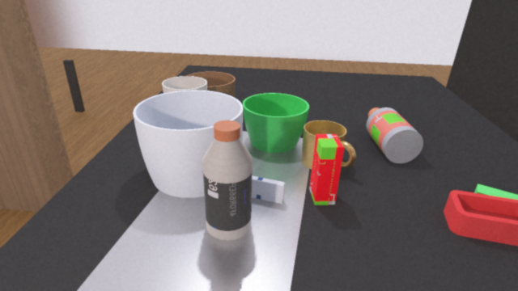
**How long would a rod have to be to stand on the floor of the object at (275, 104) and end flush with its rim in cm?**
7.4

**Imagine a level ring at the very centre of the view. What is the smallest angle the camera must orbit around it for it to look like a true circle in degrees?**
62

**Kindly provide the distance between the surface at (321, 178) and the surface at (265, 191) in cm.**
8.2

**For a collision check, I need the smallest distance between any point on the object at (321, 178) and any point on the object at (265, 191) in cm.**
4.3

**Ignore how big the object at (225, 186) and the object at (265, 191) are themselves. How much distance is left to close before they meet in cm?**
3.6

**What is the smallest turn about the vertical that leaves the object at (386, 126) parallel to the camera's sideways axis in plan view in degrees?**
88

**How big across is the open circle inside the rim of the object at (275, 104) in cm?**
11.5

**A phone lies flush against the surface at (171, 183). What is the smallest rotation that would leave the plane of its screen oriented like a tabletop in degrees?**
79

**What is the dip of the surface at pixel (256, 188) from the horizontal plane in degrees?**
90

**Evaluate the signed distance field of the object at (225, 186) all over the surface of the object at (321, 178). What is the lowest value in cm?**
9.8

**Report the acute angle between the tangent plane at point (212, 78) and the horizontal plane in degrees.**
88

